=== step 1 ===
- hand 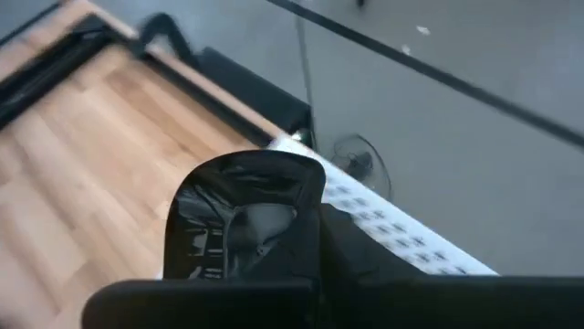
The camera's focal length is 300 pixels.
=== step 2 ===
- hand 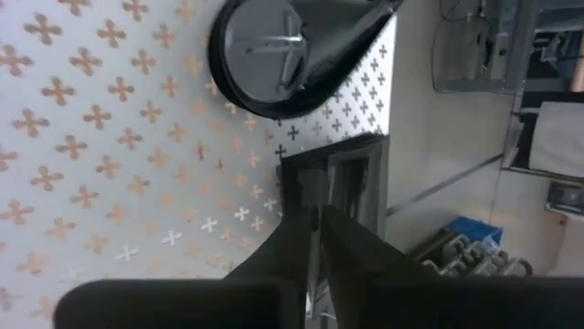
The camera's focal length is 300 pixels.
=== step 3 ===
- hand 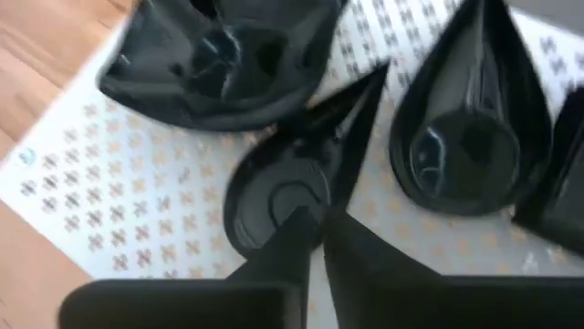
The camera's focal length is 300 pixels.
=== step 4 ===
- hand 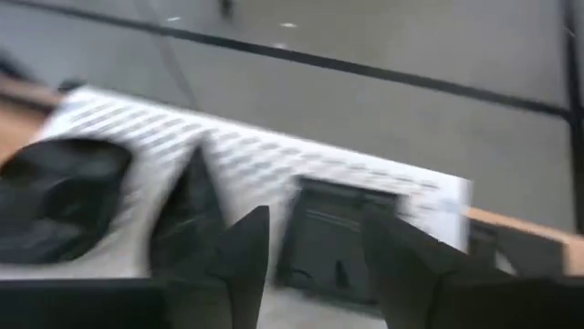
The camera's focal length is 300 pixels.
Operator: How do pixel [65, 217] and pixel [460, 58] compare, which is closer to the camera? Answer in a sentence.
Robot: Of pixel [65, 217] and pixel [460, 58], the camera is closer to pixel [65, 217].
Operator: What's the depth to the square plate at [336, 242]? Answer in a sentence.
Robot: The camera sees the square plate at [336, 242] at a depth of 0.17 m.
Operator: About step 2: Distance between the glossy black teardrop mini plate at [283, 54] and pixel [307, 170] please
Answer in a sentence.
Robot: The distance from the glossy black teardrop mini plate at [283, 54] to pixel [307, 170] is 0.05 m.
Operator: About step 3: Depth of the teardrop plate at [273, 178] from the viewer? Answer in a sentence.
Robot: The camera depth at the teardrop plate at [273, 178] is 0.13 m.
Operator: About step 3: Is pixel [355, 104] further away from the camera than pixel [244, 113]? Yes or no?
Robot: Yes
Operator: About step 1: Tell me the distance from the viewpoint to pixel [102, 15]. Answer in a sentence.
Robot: In camera coordinates, pixel [102, 15] has a depth of 0.56 m.
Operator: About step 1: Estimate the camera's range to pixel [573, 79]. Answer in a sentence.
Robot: Relative to the camera, pixel [573, 79] sits at a depth of 1.31 m.
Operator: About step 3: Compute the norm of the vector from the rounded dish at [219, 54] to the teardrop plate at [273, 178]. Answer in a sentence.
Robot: The actual distance between the rounded dish at [219, 54] and the teardrop plate at [273, 178] is close to 0.06 m.
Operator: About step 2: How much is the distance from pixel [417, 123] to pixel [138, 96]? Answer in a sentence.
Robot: The segment joining pixel [417, 123] and pixel [138, 96] has a length of 2.24 m.
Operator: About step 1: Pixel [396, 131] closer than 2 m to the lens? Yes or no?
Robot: Yes
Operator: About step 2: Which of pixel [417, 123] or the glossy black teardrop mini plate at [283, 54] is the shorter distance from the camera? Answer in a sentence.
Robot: Of the two, pixel [417, 123] and the glossy black teardrop mini plate at [283, 54], the one nearest the camera is the glossy black teardrop mini plate at [283, 54].
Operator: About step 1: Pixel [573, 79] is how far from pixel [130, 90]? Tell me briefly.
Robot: Straight-line distance, pixel [130, 90] to pixel [573, 79]: 1.76 m.
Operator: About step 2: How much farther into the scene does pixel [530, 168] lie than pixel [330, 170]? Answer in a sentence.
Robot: Along the optical axis, pixel [530, 168] is offset behind pixel [330, 170] by 2.69 m.
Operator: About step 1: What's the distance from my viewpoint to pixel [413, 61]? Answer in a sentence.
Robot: The z-distance from the camera to pixel [413, 61] is 1.48 m.
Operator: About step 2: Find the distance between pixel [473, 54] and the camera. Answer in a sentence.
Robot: The distance between the lens and pixel [473, 54] is 1.95 m.
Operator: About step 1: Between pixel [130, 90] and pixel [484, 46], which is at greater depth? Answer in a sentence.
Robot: Comparing pixel [130, 90] with pixel [484, 46], the object at greater depth is pixel [484, 46].
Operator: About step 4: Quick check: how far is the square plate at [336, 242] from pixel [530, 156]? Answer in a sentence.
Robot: Taking depth into account, the square plate at [336, 242] and pixel [530, 156] are 1.46 m apart.
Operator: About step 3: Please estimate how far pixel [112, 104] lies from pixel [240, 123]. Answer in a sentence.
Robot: The segment joining pixel [112, 104] and pixel [240, 123] has a length of 0.09 m.
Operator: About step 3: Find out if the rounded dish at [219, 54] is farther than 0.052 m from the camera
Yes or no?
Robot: Yes
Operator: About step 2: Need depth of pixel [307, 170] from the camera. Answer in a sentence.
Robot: Pixel [307, 170] sits 0.12 m from the camera.
